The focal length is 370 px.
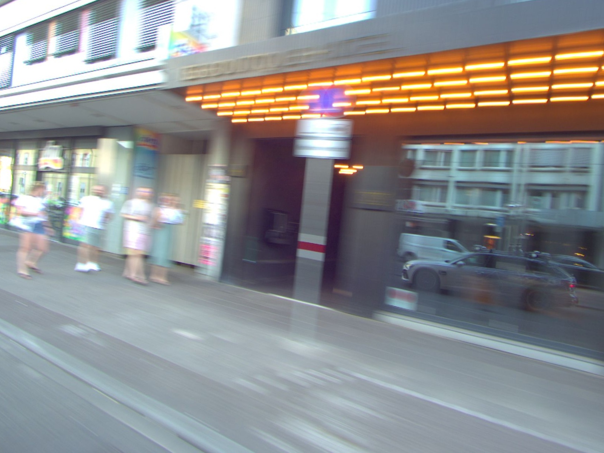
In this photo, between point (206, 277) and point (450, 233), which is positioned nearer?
point (450, 233)

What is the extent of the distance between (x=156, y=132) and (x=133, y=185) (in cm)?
163

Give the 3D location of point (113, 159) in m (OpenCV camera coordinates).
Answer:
(-5.18, -1.77, 10.28)

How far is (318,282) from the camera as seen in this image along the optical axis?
959 cm

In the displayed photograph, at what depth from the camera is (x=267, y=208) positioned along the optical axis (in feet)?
28.8

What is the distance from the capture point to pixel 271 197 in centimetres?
884

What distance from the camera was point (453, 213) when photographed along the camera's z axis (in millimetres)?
6067

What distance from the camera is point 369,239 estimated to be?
6354 mm

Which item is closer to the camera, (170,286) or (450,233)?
(450,233)

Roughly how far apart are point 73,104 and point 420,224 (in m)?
8.01

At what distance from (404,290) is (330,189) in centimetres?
572

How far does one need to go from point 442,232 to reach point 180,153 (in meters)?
8.25

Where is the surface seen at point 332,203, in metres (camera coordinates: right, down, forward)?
(0.94, -0.69, 11.55)

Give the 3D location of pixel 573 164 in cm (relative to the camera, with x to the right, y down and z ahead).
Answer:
(367, -80, 506)

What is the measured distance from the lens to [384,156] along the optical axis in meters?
6.24

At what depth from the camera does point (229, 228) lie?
7946 mm

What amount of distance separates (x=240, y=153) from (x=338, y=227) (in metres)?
5.14

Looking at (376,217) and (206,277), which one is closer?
(376,217)

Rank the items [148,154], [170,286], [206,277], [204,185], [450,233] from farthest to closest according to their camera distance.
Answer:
[148,154] > [204,185] > [206,277] > [170,286] > [450,233]

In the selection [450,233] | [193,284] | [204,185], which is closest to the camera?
[450,233]

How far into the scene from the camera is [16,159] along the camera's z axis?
13425mm

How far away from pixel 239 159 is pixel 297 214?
257cm

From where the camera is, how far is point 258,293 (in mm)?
7468
